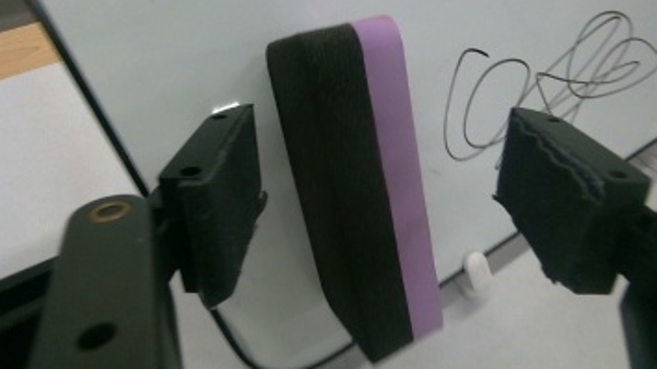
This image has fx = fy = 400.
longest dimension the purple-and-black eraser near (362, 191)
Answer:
Best guess, 10.9 centimetres.
